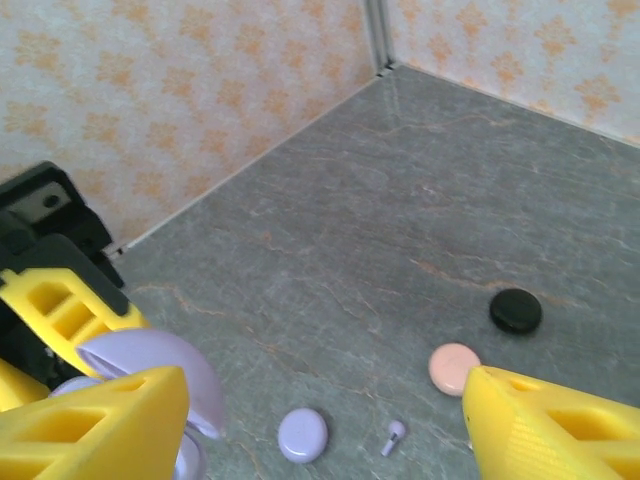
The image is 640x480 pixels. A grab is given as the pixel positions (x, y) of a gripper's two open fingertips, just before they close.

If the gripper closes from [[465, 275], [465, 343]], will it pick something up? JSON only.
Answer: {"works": false, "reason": "misses"}

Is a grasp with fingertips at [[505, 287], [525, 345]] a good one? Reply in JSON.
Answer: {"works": true}

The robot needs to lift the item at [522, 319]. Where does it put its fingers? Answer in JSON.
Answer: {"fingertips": [[479, 307], [552, 323]]}

